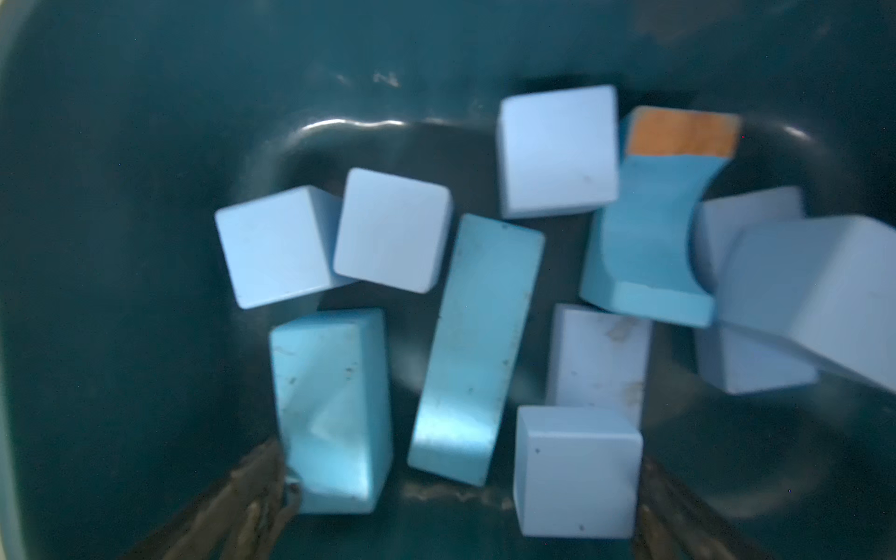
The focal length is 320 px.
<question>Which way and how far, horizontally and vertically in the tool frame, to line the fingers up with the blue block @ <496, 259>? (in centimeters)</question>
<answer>2 centimeters right, 5 centimeters up</answer>
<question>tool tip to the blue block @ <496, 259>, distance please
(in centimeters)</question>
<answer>Roughly 6 centimeters</answer>
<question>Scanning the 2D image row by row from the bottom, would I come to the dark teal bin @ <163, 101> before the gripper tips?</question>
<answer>No</answer>
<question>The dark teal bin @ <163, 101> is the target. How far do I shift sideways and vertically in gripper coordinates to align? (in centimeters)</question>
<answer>8 centimeters left, 9 centimeters up</answer>
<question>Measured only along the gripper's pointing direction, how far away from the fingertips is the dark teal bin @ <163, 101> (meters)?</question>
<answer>Roughly 0.03 meters</answer>
